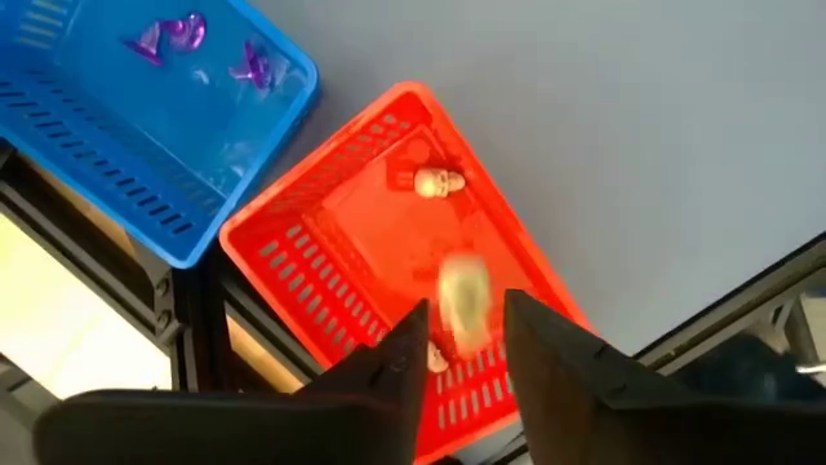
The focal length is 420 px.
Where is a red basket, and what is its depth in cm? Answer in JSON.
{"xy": [340, 243], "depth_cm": 24.2}
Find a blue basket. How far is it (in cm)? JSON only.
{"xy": [159, 137], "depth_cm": 23.2}
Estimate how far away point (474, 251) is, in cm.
23.6
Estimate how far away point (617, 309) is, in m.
0.24
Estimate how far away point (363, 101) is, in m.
0.22
